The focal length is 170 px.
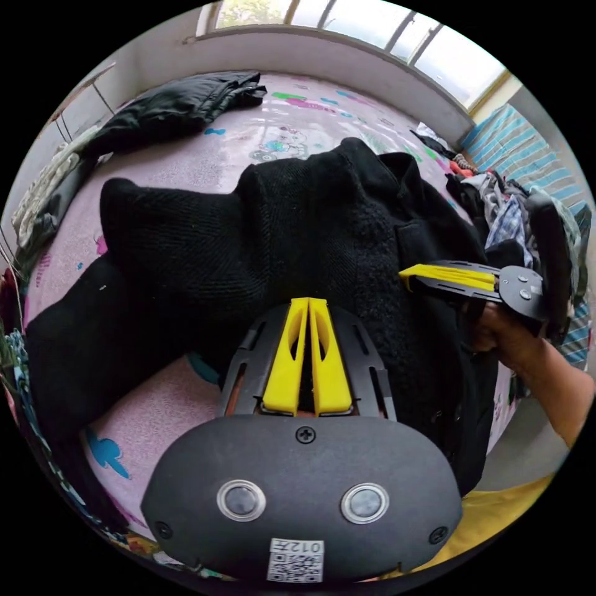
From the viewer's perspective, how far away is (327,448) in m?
0.042

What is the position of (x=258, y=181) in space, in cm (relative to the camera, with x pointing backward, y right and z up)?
(-11.9, -3.4, 9.7)

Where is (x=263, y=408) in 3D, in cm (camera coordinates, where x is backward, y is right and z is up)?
(-6.1, -1.5, -4.3)

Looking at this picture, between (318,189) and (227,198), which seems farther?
(318,189)

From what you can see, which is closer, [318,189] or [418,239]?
[318,189]

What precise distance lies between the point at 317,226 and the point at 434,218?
0.232m

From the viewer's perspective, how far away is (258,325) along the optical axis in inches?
3.79

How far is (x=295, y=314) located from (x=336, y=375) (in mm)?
46

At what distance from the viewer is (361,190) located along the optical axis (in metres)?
0.180

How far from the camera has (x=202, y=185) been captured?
6.98 inches

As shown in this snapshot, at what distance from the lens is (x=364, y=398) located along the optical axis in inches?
2.40

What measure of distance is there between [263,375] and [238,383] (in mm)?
12

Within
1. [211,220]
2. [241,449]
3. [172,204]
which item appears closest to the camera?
[241,449]

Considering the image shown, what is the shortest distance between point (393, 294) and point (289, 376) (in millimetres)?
143

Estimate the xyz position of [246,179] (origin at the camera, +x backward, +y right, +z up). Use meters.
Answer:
(-0.124, -0.046, 0.105)

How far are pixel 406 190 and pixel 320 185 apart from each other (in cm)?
16.1

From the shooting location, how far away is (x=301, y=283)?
12.8 centimetres

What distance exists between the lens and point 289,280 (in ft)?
0.398

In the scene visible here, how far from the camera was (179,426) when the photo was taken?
0.117 m

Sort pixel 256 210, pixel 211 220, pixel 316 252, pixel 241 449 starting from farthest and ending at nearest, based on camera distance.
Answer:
1. pixel 316 252
2. pixel 256 210
3. pixel 211 220
4. pixel 241 449

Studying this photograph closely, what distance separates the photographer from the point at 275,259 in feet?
0.375

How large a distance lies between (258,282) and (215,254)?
3.1cm

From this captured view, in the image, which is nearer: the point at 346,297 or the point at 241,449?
the point at 241,449
